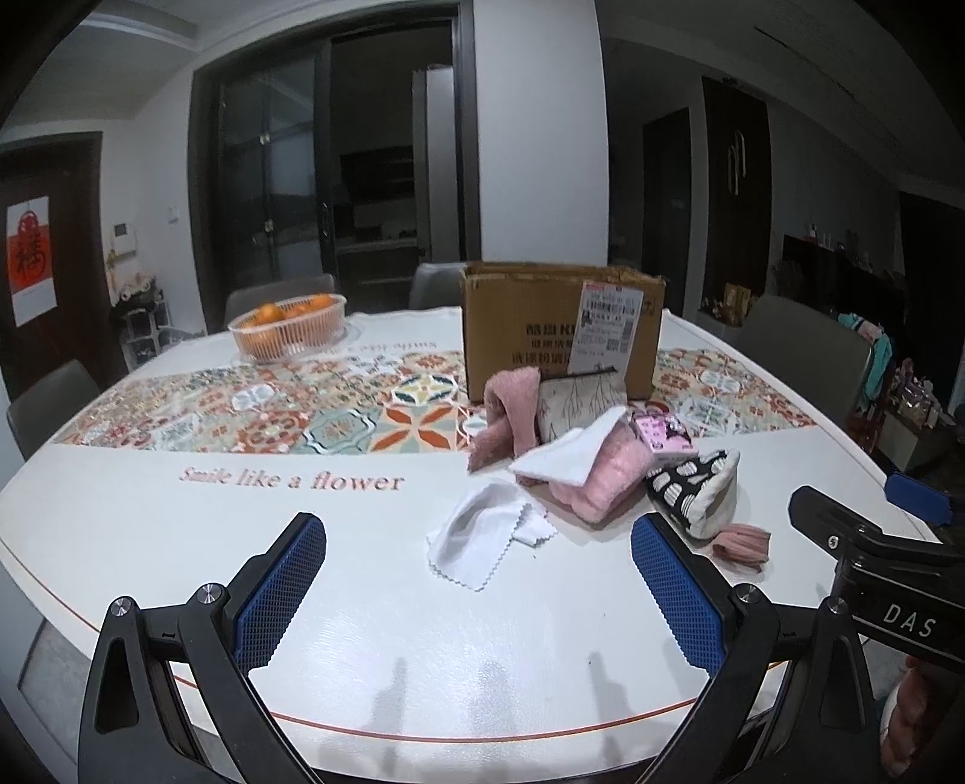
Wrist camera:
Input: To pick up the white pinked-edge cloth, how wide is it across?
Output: 5.1 cm
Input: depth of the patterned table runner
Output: 44.1 cm
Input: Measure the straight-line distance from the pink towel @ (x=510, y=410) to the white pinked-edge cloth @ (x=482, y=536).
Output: 10.9 cm
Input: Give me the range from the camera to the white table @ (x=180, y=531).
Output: 25.0 cm
